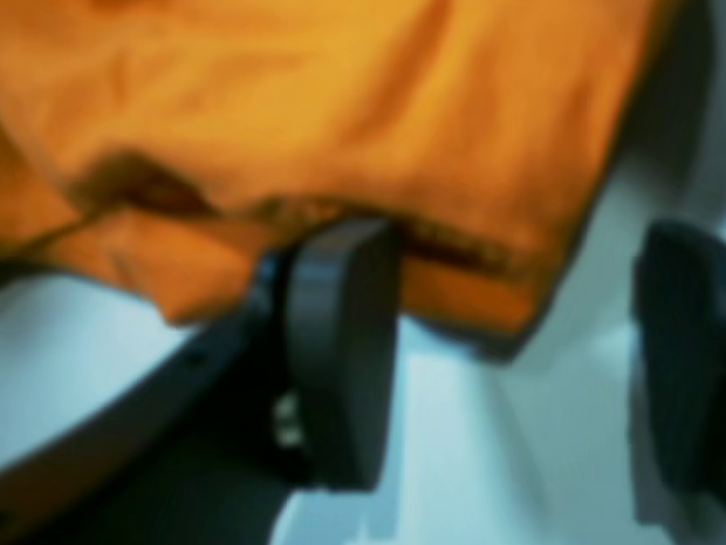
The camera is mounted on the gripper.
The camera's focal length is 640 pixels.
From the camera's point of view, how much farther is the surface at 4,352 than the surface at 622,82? about 4.5 in
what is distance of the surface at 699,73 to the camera about 4.4 in
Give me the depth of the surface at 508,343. about 5.1 in
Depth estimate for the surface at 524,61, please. about 4.5 in
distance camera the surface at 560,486 about 4.8 in
